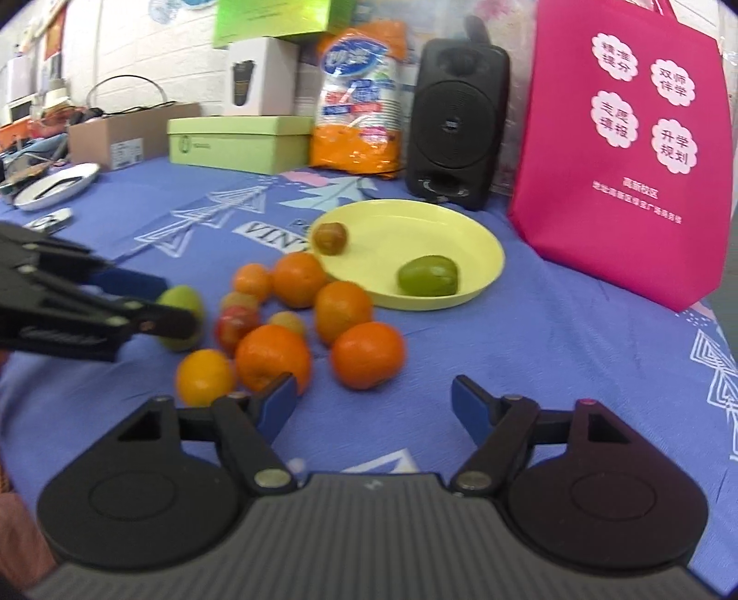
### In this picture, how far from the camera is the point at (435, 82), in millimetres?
379 mm

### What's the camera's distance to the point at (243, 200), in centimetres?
40.7 cm

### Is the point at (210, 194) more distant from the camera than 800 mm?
no

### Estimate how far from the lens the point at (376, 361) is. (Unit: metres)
0.175 m

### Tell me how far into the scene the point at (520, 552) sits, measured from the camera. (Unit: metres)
0.035 m

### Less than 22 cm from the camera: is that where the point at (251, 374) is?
yes

